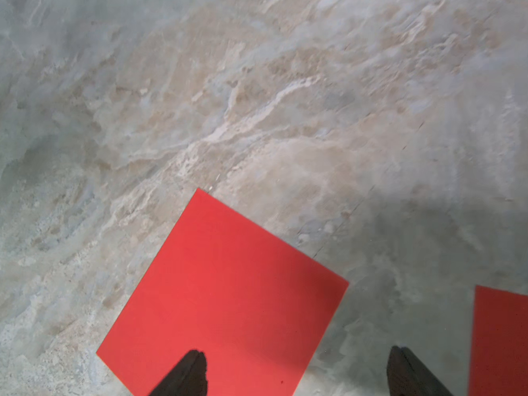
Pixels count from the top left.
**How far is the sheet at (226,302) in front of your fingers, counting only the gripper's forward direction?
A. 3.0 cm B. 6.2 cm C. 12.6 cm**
B.

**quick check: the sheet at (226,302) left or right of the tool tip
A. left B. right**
A.

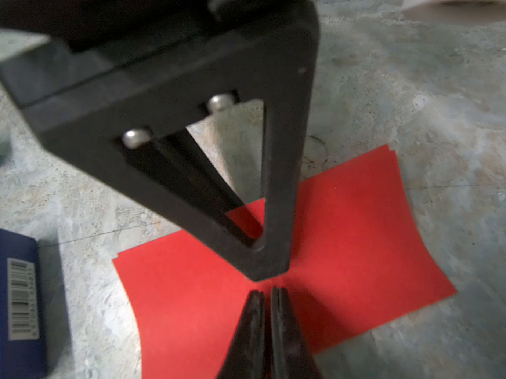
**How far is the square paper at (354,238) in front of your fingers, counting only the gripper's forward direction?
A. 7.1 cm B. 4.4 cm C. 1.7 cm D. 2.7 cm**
C.

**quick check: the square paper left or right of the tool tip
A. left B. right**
B.

